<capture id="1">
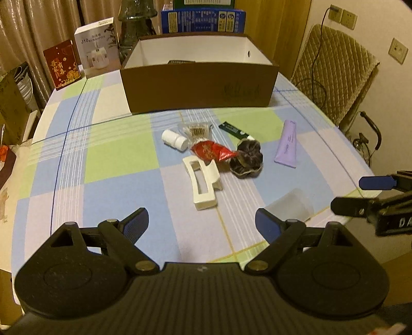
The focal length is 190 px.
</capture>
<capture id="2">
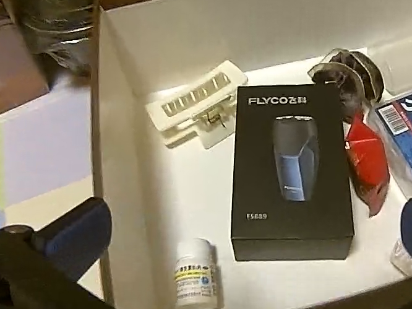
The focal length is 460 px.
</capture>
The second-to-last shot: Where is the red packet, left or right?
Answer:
left
